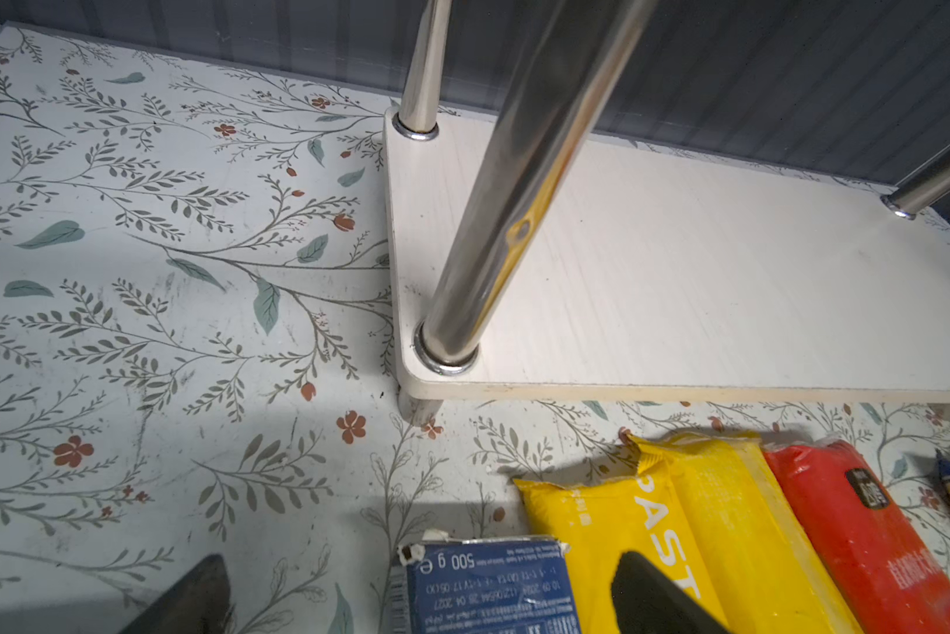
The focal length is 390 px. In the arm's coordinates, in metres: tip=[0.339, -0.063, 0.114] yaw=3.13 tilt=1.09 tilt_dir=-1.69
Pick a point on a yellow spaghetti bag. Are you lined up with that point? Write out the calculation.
Yellow spaghetti bag: at (788, 614)
Where the gripper would land if lowered vertically: (374, 604)
Error right in the picture ≈ 0.194 m
Error up in the picture ≈ -0.004 m
Picture right, in the arm's axes = (cos(yaw), sin(yaw)) = (cos(3.13), sin(3.13)) = (-1.000, 0.012)
Picture up, in the arm's axes = (-sin(yaw), cos(yaw)) = (-0.012, -1.000)
Move = error right × picture right + error up × picture up = 0.194 × (-1.000, 0.012) + (-0.004) × (-0.012, -1.000) = (-0.194, 0.006) m
Goal = tip + move = (0.339, -0.063) + (-0.194, 0.006) = (0.145, -0.057) m
Distance to move = √((-0.194)² + 0.006²) = 0.194 m
Lined up (within 0.02 m)? 0.194 ≥ 0.02, so no
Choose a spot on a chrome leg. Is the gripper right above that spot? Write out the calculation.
Chrome leg: at (566, 76)
Where the gripper would land if lowered vertically: (374, 604)
Error right in the picture ≈ 0.015 m
Error up in the picture ≈ 0.077 m
Picture right, in the arm's axes = (cos(yaw), sin(yaw)) = (cos(3.13), sin(3.13)) = (-1.000, 0.012)
Picture up, in the arm's axes = (-sin(yaw), cos(yaw)) = (-0.012, -1.000)
Move = error right × picture right + error up × picture up = 0.015 × (-1.000, 0.012) + 0.077 × (-0.012, -1.000) = (-0.016, -0.077) m
Goal = tip + move = (0.339, -0.063) + (-0.016, -0.077) = (0.323, -0.140) m
Distance to move = √((-0.016)² + (-0.077)²) = 0.079 m
Lined up (within 0.02 m)? 0.079 ≥ 0.02, so no
